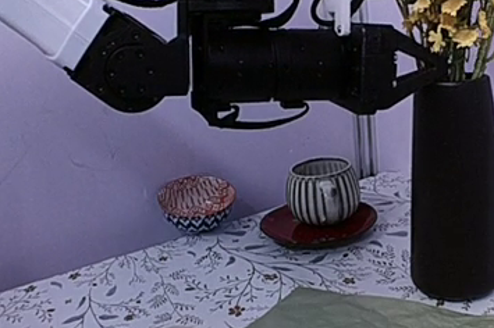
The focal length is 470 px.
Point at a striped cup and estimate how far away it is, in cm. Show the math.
Location: (323, 184)
Edge pixels: (287, 191), (359, 191)
Size in the image = 359 - 287 = 72 px
Actual size ≈ 9.6 cm
Depth = focal length * actual size / size in the image = 470 * 9.6 / 72 = 62.7 cm
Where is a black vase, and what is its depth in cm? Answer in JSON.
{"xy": [455, 159], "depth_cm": 40.6}
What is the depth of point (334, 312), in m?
0.447
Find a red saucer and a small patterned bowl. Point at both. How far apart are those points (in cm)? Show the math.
Red saucer: pixel (279, 225), depth ≈ 64.3 cm
Small patterned bowl: pixel (195, 202), depth ≈ 73.5 cm
Gap across the image ≈ 14.2 cm
Depth gap = 73.5 - 64.3 = 9.2 cm
Straight-line distance = sqrt(gap across the image^2 + depth gap^2) = sqrt(14.2^2 + 9.2^2) = 16.9 cm
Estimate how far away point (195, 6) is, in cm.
30.3
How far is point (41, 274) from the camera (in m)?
0.605
